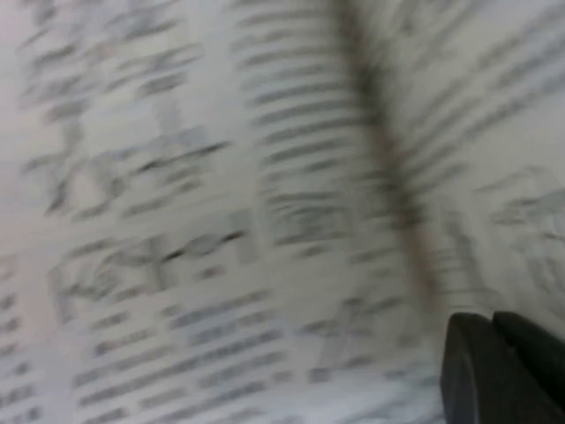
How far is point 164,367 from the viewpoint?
0.133 m

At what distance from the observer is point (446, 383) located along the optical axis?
4.40 inches

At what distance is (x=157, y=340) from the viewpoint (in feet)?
0.436

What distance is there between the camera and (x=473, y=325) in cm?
10.3

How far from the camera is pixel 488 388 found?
8.1 centimetres

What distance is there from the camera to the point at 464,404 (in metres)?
0.096

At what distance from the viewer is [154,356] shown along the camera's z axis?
13.2cm

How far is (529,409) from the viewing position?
0.246 ft

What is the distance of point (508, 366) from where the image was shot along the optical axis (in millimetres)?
87
